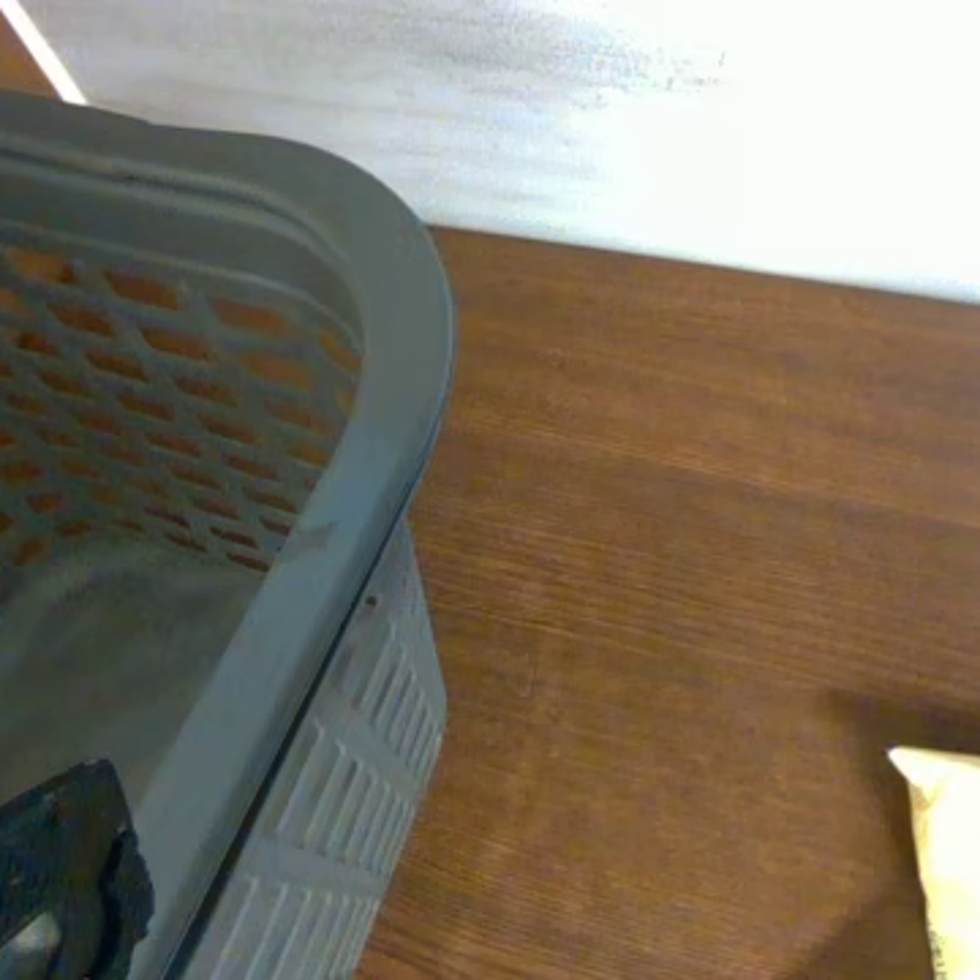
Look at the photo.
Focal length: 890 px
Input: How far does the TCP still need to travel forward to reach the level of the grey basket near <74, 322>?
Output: 21.2 cm
